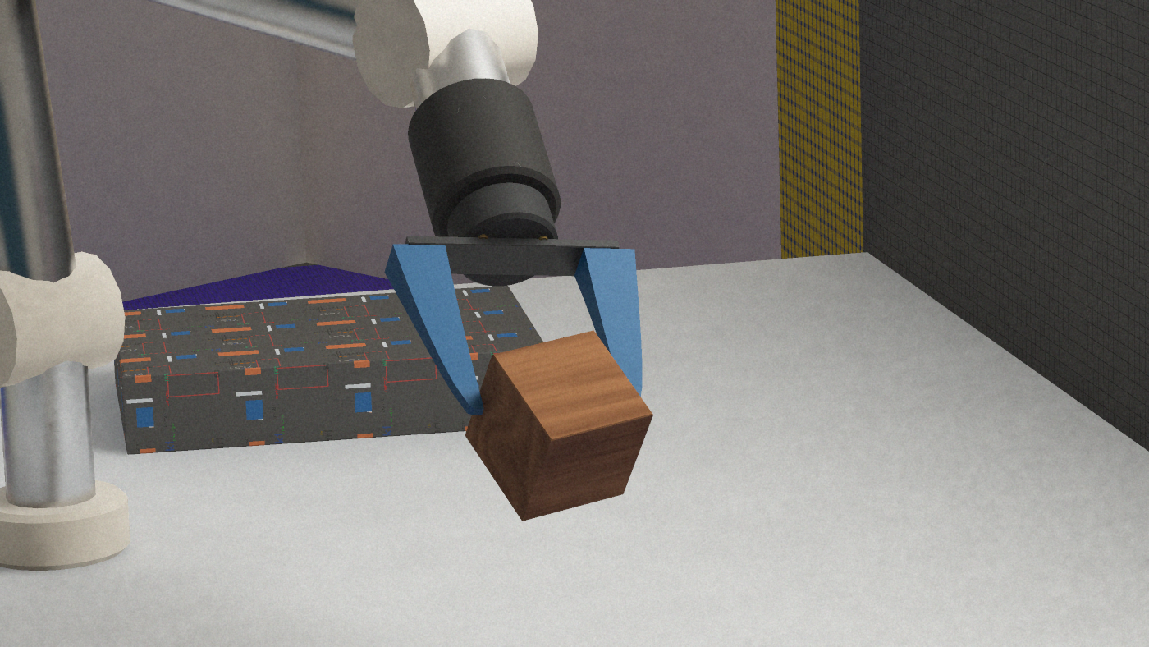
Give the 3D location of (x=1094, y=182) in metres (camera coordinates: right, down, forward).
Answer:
(0.348, -0.094, 2.751)

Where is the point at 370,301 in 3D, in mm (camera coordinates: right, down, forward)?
(-147, -16, 2957)

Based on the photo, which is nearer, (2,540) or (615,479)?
(615,479)

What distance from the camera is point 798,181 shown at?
454.3 cm

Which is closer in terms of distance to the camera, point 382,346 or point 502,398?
point 502,398

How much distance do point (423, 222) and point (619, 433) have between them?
532.1 centimetres

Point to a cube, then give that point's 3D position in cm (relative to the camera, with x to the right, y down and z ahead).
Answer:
(558, 424), at (-0.8, 5.1, 207.9)

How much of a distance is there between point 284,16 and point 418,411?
50.8cm

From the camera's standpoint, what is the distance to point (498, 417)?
2111 millimetres

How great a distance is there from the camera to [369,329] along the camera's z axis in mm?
2869

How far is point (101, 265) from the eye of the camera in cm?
251.2

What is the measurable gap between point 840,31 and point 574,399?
7.451 feet

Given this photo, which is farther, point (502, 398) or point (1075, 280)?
point (1075, 280)

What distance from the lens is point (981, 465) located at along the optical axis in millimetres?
2665

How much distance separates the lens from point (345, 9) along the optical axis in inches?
91.36

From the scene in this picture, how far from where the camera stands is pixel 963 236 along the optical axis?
305.9 centimetres

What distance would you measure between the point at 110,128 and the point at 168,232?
239 mm

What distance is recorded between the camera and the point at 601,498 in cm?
213.5
